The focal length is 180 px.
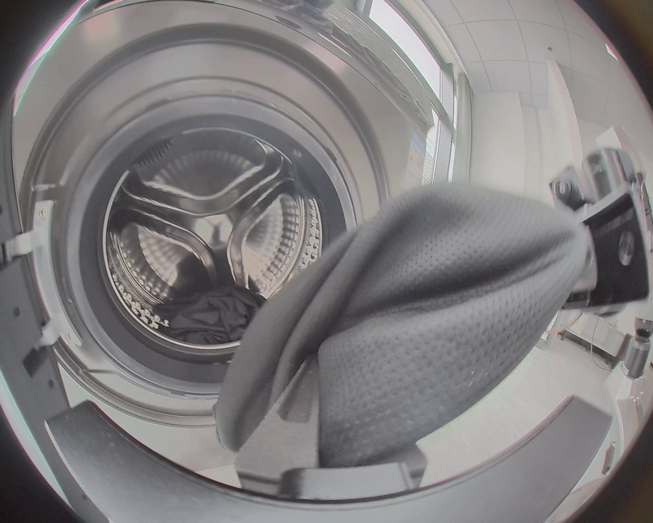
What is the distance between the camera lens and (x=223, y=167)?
334mm

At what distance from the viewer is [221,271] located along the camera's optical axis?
383 mm

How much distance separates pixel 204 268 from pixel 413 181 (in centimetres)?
46.5

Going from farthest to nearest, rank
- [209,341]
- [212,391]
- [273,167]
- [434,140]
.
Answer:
1. [434,140]
2. [273,167]
3. [209,341]
4. [212,391]

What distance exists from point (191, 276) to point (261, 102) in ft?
1.293

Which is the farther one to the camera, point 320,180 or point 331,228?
point 331,228

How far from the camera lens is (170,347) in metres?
0.175

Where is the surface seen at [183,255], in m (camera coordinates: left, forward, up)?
(0.323, 0.338, 0.012)

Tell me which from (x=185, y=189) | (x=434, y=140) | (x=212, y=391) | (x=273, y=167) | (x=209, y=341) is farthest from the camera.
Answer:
(x=434, y=140)

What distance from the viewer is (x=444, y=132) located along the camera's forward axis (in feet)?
4.811

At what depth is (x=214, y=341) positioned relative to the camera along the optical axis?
9.30 inches

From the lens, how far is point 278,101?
0.121 m

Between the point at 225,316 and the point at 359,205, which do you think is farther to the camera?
the point at 225,316

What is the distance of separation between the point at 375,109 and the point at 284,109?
0.122 m

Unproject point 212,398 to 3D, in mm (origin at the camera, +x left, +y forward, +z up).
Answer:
(148, 170, -180)

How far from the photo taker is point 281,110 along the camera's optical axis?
12.5 centimetres

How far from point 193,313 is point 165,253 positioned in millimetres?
175

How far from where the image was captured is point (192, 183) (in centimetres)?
30.5

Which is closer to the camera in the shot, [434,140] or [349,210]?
[349,210]

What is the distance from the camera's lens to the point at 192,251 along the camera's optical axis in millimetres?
344

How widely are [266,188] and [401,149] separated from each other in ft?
1.053

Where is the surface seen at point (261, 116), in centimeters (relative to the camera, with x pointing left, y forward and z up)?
(5.3, 11.6, 11.9)

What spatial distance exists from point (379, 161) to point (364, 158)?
0.028 metres
